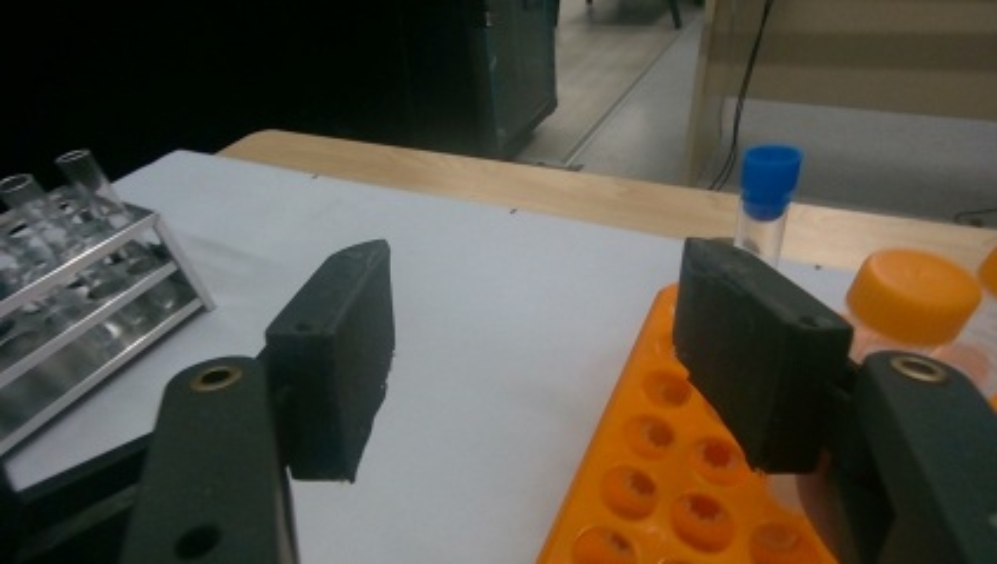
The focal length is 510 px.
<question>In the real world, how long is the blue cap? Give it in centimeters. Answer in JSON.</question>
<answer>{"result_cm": 2.1}</answer>
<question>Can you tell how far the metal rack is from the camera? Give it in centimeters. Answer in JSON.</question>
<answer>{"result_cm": 26.9}</answer>
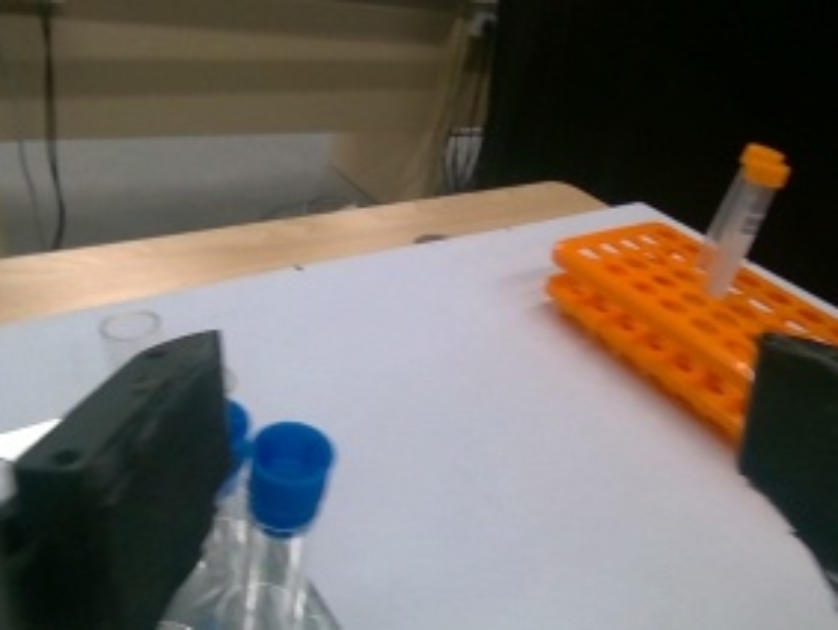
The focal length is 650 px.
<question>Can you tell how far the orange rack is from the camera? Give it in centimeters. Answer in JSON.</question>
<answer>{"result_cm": 38.8}</answer>
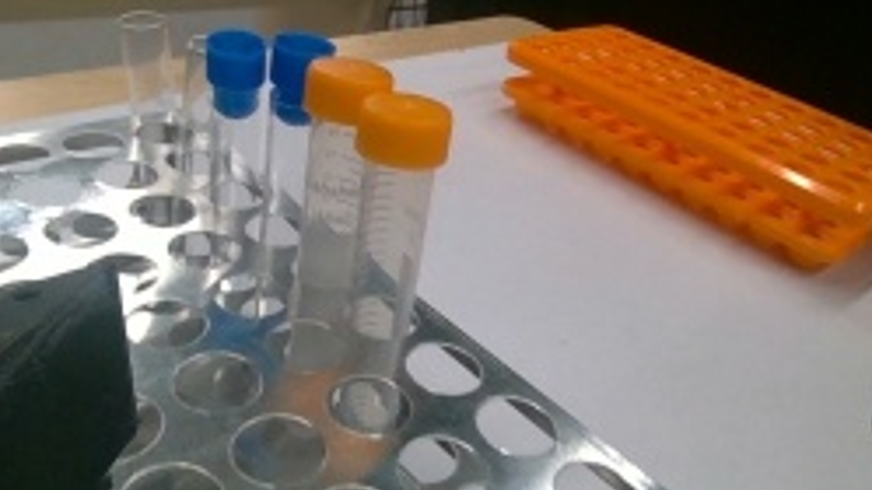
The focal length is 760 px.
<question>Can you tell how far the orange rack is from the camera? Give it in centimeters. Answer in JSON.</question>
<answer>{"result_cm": 38.9}</answer>
